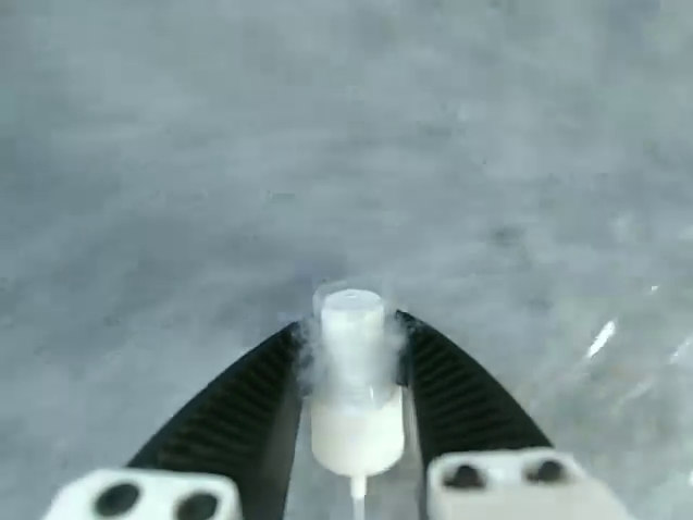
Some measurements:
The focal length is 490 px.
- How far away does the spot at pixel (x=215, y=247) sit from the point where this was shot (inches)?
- Approximately 5.0 in.
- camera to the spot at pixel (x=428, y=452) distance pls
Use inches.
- Somewhere near 3.3 in.
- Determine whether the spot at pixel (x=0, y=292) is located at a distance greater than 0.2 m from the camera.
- no
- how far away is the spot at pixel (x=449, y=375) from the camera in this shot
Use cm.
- 10.5 cm, roughly.
